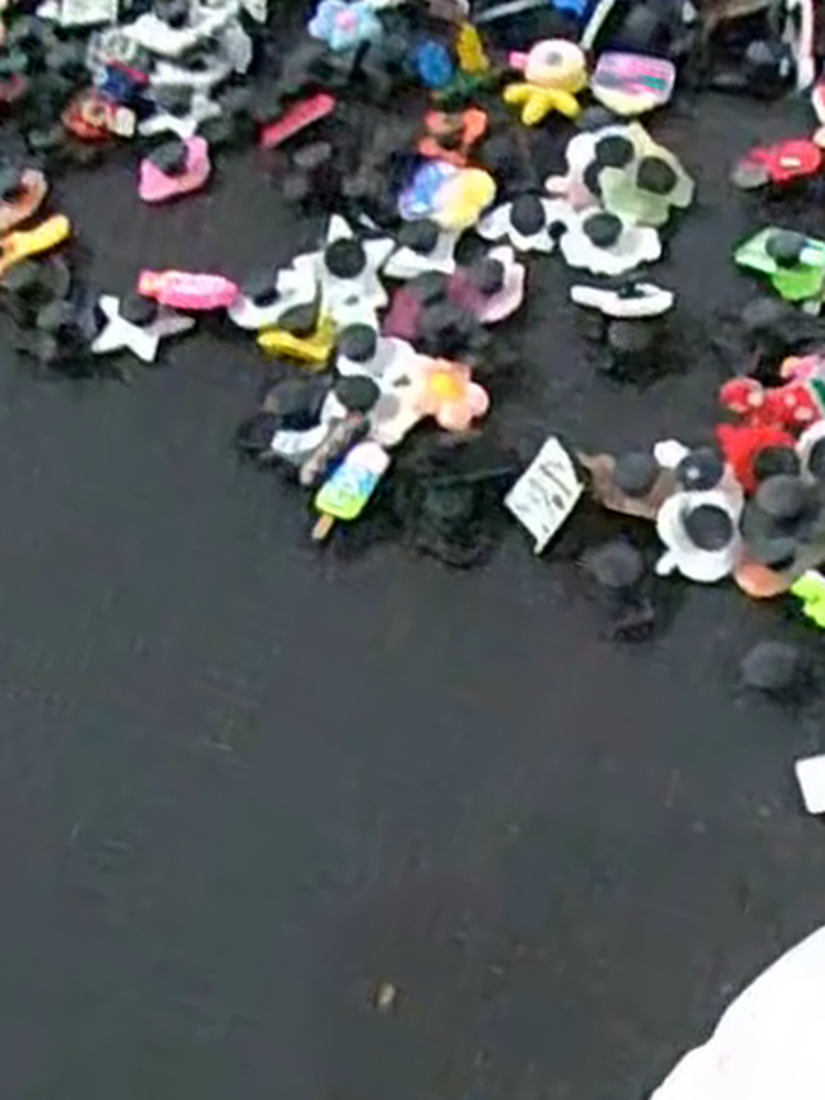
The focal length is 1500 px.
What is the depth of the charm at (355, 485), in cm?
38.4
